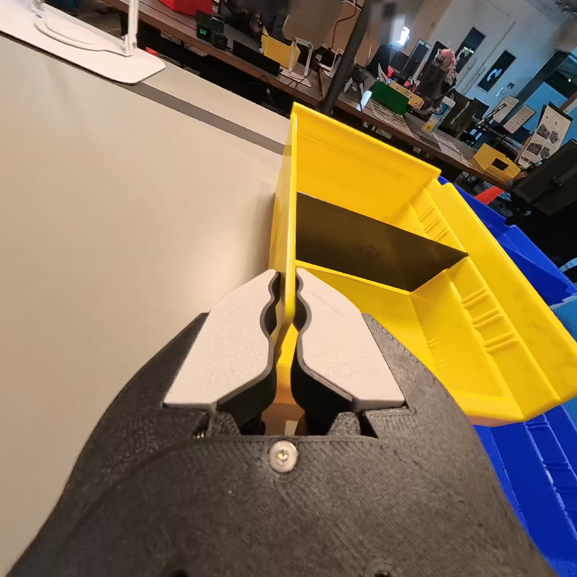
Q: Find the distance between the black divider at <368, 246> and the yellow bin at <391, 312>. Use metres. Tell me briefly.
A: Around 0.080 meters.
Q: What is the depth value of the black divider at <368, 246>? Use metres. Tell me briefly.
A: Around 0.244 meters.
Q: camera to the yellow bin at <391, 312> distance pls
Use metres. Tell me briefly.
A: Around 0.268 meters.
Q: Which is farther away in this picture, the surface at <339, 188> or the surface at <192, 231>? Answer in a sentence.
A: The surface at <339, 188> is farther.
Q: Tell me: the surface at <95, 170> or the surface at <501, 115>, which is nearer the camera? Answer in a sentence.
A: Pretty sure it's the surface at <95, 170>.
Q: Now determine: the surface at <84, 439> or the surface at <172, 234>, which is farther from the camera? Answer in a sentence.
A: The surface at <172, 234> is deeper.
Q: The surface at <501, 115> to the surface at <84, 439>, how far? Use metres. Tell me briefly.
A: Close to 5.757 meters.
